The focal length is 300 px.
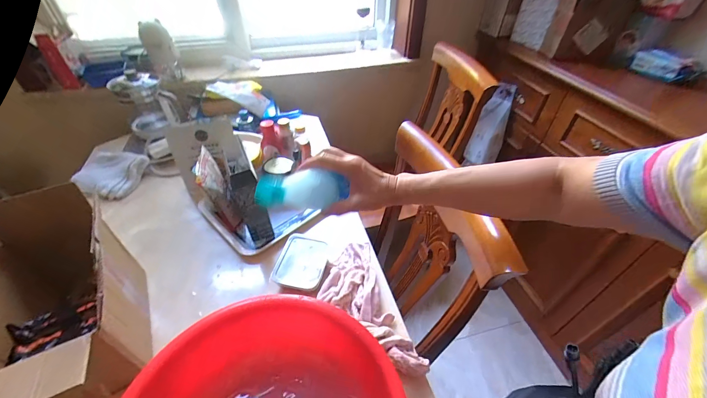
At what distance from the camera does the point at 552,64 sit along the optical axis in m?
1.123

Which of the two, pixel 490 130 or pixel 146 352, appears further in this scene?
pixel 490 130

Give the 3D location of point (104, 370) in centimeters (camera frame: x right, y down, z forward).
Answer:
(-41.5, 28.4, 50.2)

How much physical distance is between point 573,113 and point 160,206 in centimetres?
140.7

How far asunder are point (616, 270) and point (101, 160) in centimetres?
170.5

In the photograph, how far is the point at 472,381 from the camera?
125.0 centimetres

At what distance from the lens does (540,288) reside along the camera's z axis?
131.4 centimetres

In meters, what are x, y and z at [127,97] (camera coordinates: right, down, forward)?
(-0.724, -0.324, 0.965)

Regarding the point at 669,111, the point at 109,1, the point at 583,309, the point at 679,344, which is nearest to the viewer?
the point at 679,344

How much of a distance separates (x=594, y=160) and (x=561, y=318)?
1.178m

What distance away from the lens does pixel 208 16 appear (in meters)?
1.251

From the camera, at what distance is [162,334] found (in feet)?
1.919

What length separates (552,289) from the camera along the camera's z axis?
1.250 m

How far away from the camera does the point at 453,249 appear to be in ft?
2.035

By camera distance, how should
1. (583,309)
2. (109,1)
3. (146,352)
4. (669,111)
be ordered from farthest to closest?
1. (109,1)
2. (583,309)
3. (669,111)
4. (146,352)

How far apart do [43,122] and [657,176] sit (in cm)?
170.7

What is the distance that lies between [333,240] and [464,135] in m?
0.781

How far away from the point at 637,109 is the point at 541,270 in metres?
0.675

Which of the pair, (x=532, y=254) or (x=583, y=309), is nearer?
(x=583, y=309)

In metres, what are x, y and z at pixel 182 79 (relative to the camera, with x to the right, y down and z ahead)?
(-0.662, -0.464, 1.168)

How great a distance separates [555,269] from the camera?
1.207m

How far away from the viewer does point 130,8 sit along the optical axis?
127.4cm

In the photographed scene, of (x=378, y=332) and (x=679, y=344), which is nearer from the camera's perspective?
(x=679, y=344)
